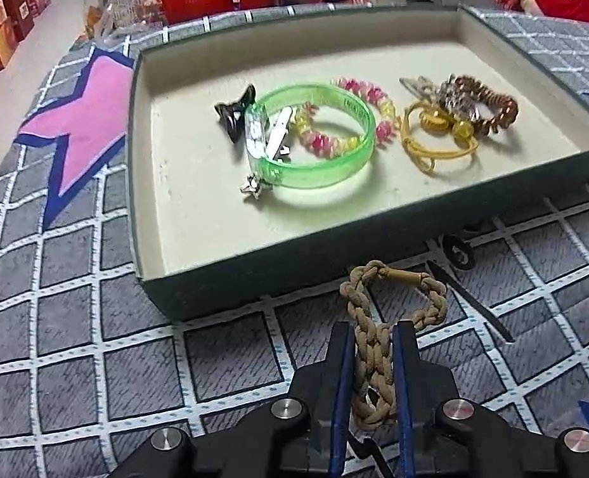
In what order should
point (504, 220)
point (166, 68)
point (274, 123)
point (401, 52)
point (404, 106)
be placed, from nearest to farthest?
1. point (504, 220)
2. point (274, 123)
3. point (404, 106)
4. point (166, 68)
5. point (401, 52)

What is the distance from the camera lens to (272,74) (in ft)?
0.920

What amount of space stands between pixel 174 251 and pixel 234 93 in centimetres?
13.5

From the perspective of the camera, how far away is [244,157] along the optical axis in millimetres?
227

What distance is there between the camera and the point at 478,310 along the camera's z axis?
0.538ft

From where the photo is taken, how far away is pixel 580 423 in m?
0.124

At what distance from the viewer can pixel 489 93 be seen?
0.240 metres

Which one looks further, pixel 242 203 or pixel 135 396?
pixel 242 203

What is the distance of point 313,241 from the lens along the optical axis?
0.155m

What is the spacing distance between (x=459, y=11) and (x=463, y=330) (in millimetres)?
303

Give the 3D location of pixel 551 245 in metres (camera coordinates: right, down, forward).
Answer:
(0.139, 0.004, 0.181)

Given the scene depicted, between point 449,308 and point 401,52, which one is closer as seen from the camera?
point 449,308

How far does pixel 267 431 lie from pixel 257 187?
0.486ft

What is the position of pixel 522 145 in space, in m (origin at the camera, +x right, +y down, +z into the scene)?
(0.150, -0.064, 0.225)

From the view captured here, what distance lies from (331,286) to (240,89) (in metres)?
0.171

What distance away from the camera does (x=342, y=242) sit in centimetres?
16.2

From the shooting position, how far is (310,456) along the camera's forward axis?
2.81 inches

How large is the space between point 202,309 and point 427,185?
0.441 feet

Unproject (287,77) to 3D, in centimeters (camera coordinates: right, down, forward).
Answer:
(-0.9, -12.0, 27.6)

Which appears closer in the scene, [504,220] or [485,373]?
[485,373]

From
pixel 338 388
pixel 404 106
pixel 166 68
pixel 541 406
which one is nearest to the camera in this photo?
pixel 338 388

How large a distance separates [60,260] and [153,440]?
163 millimetres

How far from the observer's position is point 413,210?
16.0cm
